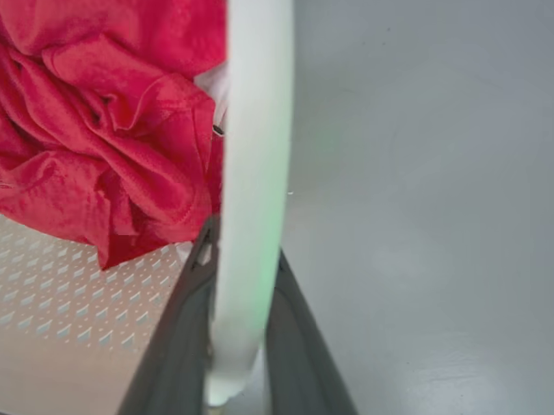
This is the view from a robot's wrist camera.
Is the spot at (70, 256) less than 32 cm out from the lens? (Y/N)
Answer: Y
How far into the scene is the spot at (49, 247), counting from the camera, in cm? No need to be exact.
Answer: about 19 cm
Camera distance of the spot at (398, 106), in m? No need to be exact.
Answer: about 0.24 m
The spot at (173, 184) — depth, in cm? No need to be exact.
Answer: about 18 cm
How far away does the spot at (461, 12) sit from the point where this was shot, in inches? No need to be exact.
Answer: about 9 in
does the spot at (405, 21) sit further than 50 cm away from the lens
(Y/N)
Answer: N
